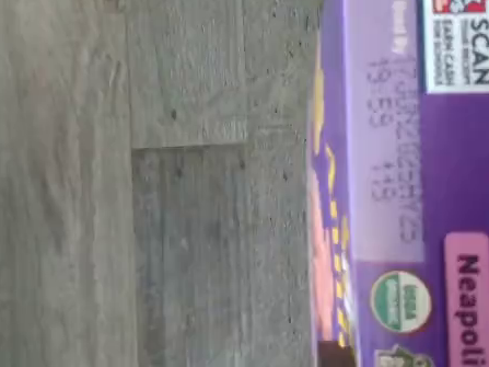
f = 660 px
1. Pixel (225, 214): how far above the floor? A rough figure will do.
It's 0 centimetres up.
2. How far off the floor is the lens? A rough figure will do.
The camera is at 48 centimetres.
